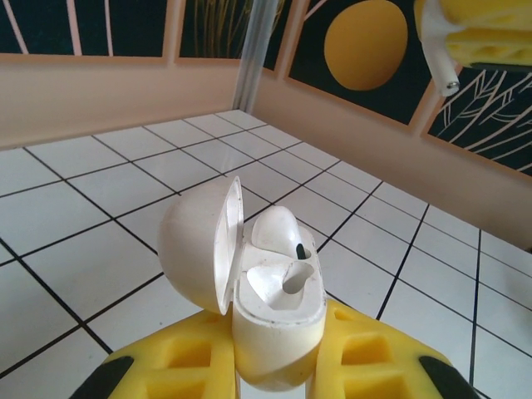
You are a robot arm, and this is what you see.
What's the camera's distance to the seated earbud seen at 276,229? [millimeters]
88 mm.
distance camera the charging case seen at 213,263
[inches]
Maybe 2.5 in.
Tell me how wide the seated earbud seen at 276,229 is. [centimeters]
Around 1.3 cm, I'd say.
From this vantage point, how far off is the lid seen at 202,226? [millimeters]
About 68 mm.
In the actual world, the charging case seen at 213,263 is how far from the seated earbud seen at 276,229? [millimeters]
That's roughly 27 mm.
